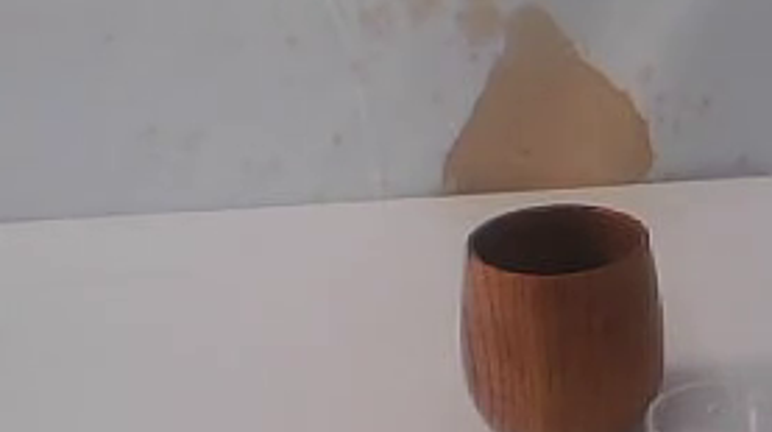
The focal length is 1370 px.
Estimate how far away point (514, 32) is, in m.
0.727
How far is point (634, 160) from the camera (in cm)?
76.3
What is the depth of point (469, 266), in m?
0.485
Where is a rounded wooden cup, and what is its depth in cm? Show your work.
Pixel: (564, 330)
Edges: (461, 331), (661, 331)
Size in the image = 661 - 461 = 200 px
True size ≈ 7.3 cm
Depth = focal length · true size / size in the image = 1370 · 7.3 / 200 = 50.0 cm
